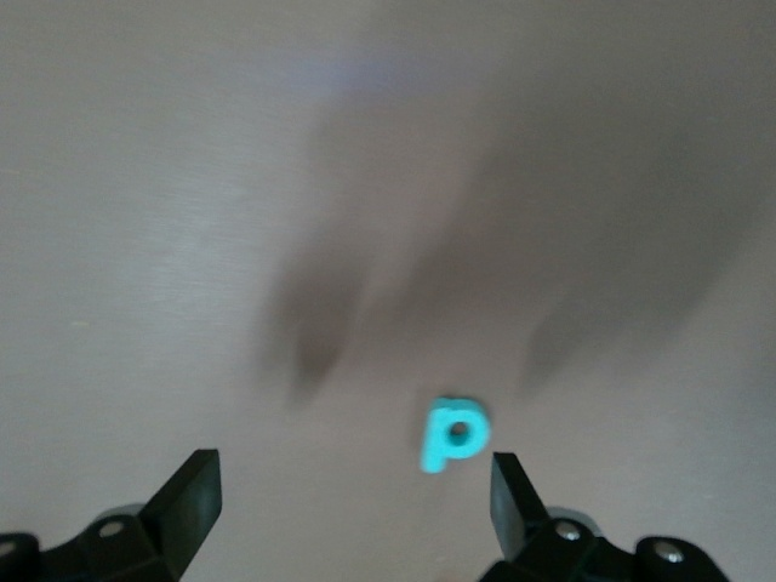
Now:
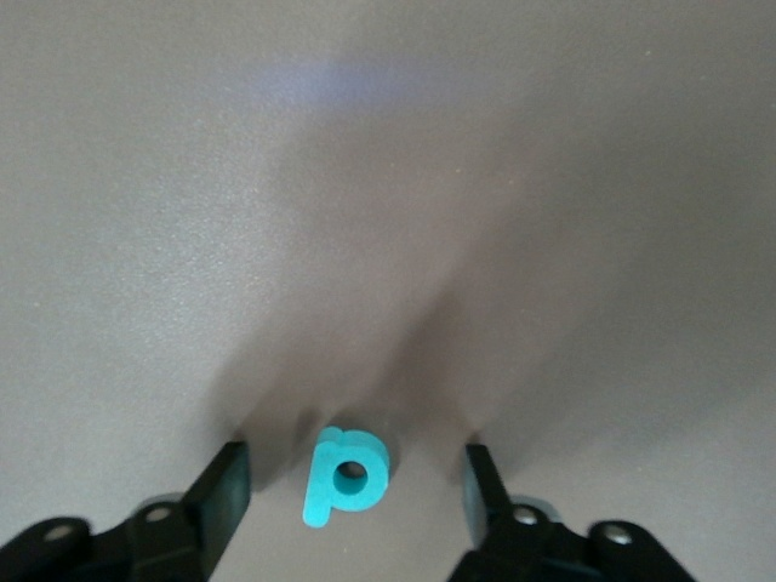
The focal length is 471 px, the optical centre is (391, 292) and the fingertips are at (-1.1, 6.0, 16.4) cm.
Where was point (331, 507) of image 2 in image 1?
[445, 457]
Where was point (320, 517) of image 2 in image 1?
[436, 465]
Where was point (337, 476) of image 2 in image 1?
[448, 434]
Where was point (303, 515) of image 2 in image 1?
[421, 465]
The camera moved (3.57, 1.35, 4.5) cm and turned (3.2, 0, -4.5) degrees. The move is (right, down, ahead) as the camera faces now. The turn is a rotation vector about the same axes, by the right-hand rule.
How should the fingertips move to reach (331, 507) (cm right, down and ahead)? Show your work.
Same point in image 1: (445, 457)
Lens distortion: small
Without the rotation = (445, 457) rotated by (-3.2, 0, 4.5) degrees = (432, 491)
Disparity in x = 432 − 331 = 101 px
Pixels from centre = 432 − 391 = 41 px
Depth = (focal length × move right − pixels from centre × move ahead) ÷ disparity = (471 × 3.57 − 41 × 4.5) ÷ 101 = (1681.47 − 184.5) ÷ 101 = 1496.97 ÷ 101 = 14.8 cm
Right of the camera = (x − centre x) × depth ÷ focal length = (331 − 391) × 14.8 ÷ 471 = -1.9 cm
Down from the camera = (y − centre y) × depth ÷ focal length = (507 − 292) × 14.8 ÷ 471 = 6.8 cm
Offset = (right, down, depth) − fingertips = (-1.9, 6.8, 14.8) − (-1.1, 6.0, 16.4) = (-0.8, 0.8, -1.6) cm
Is that point where the fingertips would close? yes
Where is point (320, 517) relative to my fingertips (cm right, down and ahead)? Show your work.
Same point in image 1: (436, 465)
Lens distortion: small
Without the rotation = (436, 465) rotated by (-3.2, 0, 4.5) degrees = (422, 499)
Disparity in x = 422 − 320 = 102 px
Pixels from centre = 422 − 391 = 31 px
Depth = (focal length × move right − pixels from centre × move ahead) ÷ disparity = (471 × 3.57 − 31 × 4.5) ÷ 102 = (1681.47 − 139.5) ÷ 102 = 1541.97 ÷ 102 = 15.1 cm
Right of the camera = (x − centre x) × depth ÷ focal length = (320 − 391) × 15.1 ÷ 471 = -2.3 cm
Down from the camera = (y − centre y) × depth ÷ focal length = (517 − 292) × 15.1 ÷ 471 = 7.2 cm
Offset = (right, down, depth) − fingertips = (-2.3, 7.2, 15.1) − (-1.1, 6.0, 16.4) = (-1.2, 1.2, -1.3) cm
Is that point where the fingertips would close? maybe
